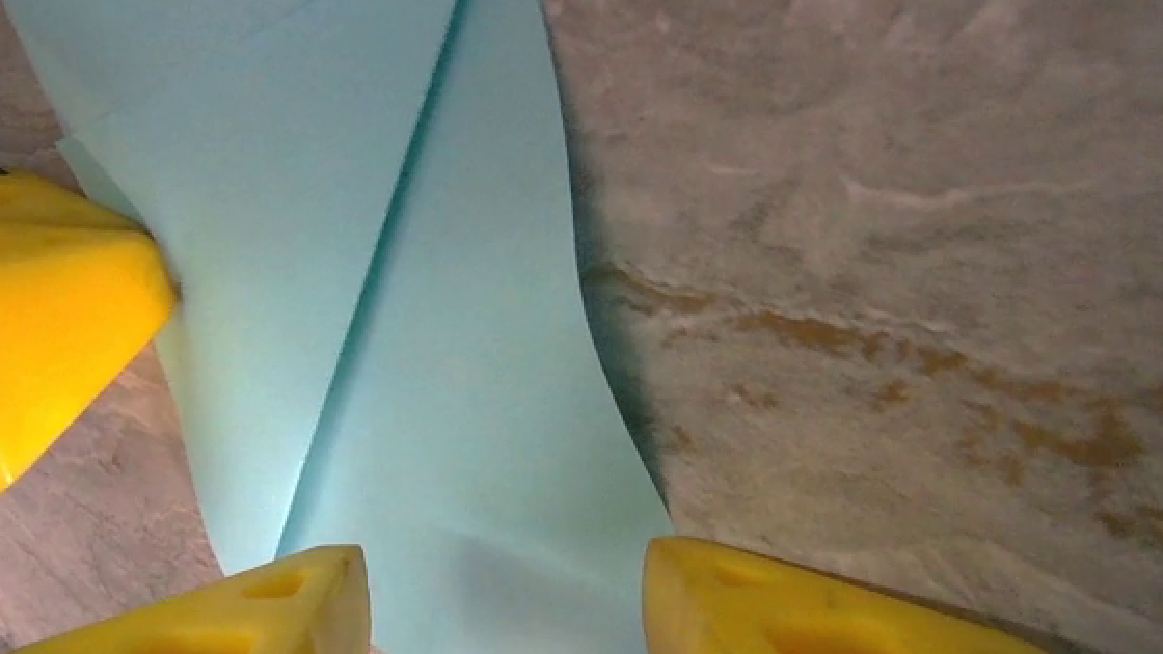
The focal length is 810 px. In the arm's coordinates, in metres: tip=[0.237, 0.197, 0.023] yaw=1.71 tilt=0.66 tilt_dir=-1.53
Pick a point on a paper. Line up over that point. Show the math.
Paper: at (277, 11)
Going straight down, the gripper lands at: (561, 531)
Gap right in the picture ~ -0.040 m
Gap up in the picture ~ 0.061 m
Picture right, in the arm's axes = (cos(yaw), sin(yaw)) = (cos(1.71), sin(1.71)) = (-0.139, 0.990)
Picture up, in the arm's axes = (-sin(yaw), cos(yaw)) = (-0.990, -0.139)
Move = gap right * picture right + gap up * picture up = -0.040 * (-0.139, 0.990) + 0.061 * (-0.990, -0.139) = (-0.055, -0.048) m
Target = tip + move = (0.237, 0.197) + (-0.055, -0.048) = (0.182, 0.149) m
Distance to move = sqrt((-0.055)**2 + (-0.048)**2) = 0.073 m
Lined up before the move (within 0.02 m)? 0.073 >= 0.02, so no
